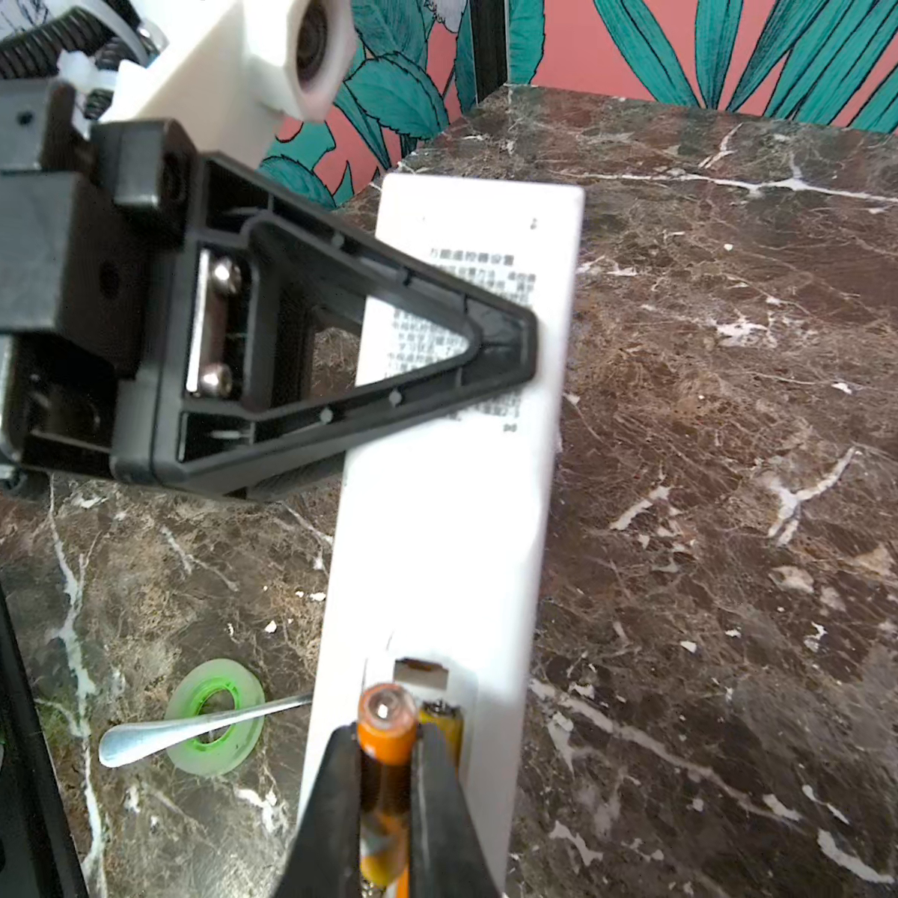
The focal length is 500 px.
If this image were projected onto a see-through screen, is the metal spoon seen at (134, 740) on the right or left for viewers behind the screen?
Right

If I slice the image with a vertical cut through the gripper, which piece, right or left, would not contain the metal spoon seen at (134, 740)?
Right

